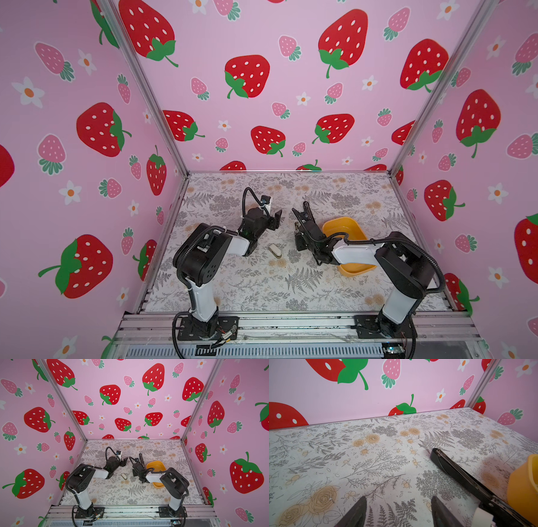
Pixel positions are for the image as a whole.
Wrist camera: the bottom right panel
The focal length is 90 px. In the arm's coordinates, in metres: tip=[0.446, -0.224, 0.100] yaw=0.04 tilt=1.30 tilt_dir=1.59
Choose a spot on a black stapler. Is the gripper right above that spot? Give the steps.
Black stapler: pixel (458, 472)
Where the gripper would land: (394, 523)
Offset right in the picture ≈ 0.134 m
Offset up in the picture ≈ 0.079 m
Picture right, in the arm's axes = (cos(yaw), sin(yaw)) = (cos(0.04), sin(0.04)) = (0.999, 0.040)
Picture up, in the arm's axes = (-sin(yaw), cos(yaw)) = (-0.040, 0.999)
Move = offset right · picture right + offset up · picture up = 0.134 · (0.999, 0.040) + 0.079 · (-0.040, 0.999) = (0.131, 0.084) m
Goal = tip + move = (0.446, -0.224) + (0.131, 0.084) = (0.577, -0.140) m
Distance to move = √(0.131² + 0.084²) = 0.156 m
Lined up (within 0.02 m)? 0.156 ≥ 0.02, so no
